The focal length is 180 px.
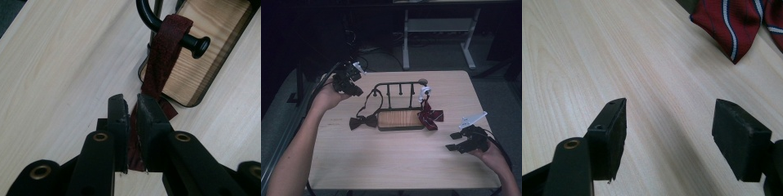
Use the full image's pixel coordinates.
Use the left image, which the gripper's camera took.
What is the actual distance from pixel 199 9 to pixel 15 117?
37.0 centimetres

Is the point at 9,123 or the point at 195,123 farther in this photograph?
the point at 9,123

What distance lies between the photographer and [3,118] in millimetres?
309

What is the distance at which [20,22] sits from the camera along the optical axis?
33.8cm

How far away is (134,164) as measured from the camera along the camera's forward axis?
268 mm

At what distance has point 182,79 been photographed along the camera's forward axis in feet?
0.921

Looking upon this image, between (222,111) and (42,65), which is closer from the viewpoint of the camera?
(222,111)

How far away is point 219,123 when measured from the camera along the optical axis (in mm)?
276

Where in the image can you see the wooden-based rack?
(203,61)

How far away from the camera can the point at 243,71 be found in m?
0.284

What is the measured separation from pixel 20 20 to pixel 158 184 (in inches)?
15.62

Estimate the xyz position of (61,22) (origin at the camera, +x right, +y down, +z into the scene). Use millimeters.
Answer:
(-133, -145, 328)

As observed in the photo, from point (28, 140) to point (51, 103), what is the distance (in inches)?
3.11

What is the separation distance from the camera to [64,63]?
31.4 cm

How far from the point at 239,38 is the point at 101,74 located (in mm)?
222

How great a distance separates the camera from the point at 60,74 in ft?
1.023

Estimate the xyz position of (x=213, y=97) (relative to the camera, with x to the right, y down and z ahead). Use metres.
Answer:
(0.126, -0.001, 0.282)

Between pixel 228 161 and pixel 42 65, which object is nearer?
pixel 228 161
